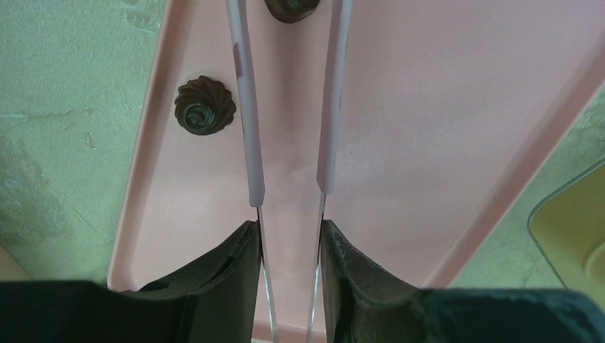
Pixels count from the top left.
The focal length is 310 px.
Please tell me the depth of pixel x=39, y=165 as seen from the camera. Reply in plain English.
Its depth is about 6.5 inches.
How far does the camera sit from pixel x=61, y=67? Reply in plain English.
Maybe 5.7 inches.
Any idea how far pixel x=537, y=223 is from pixel x=167, y=22? Reply in plain English.
The distance is about 10.2 inches.
Give me the depth of pixel x=457, y=281. Reply in plain English.
Around 9.5 inches.
